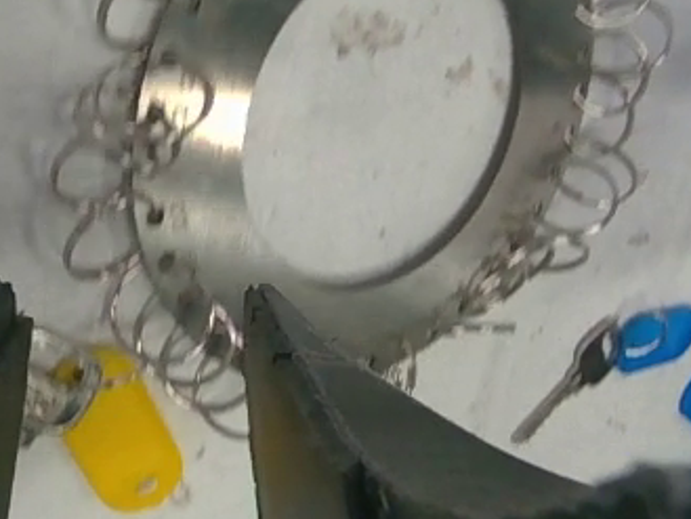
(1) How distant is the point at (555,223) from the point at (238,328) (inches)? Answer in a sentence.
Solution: The distance of the point at (238,328) from the point at (555,223) is about 4.4 inches.
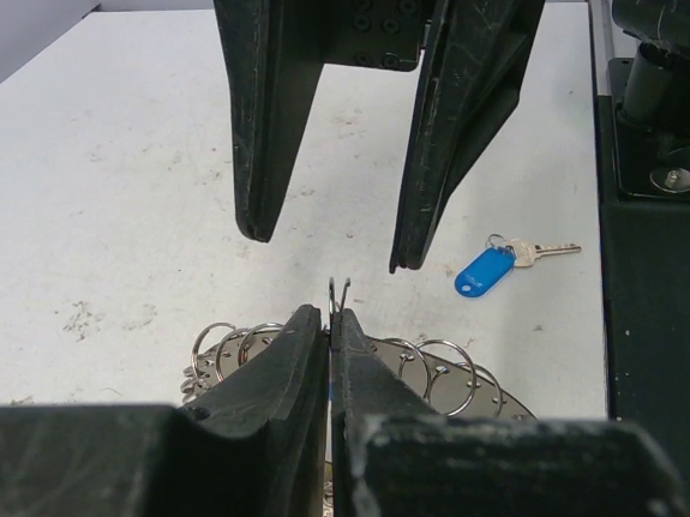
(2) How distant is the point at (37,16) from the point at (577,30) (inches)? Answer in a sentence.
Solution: The distance of the point at (577,30) from the point at (37,16) is about 28.5 inches.
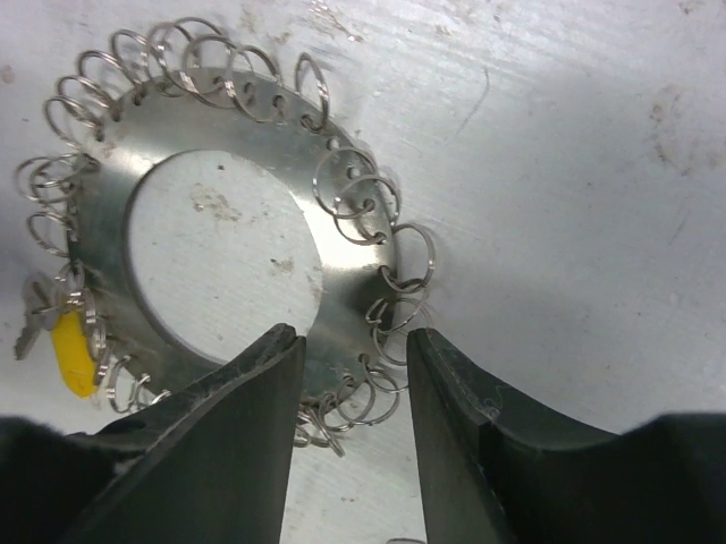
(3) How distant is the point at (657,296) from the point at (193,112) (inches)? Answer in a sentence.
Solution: The distance of the point at (193,112) from the point at (657,296) is about 6.4 inches.
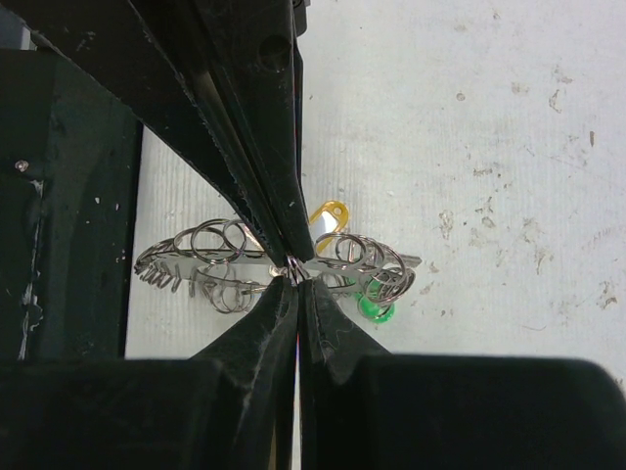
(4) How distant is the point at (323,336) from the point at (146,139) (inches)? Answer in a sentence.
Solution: The distance of the point at (146,139) from the point at (323,336) is about 10.5 inches.
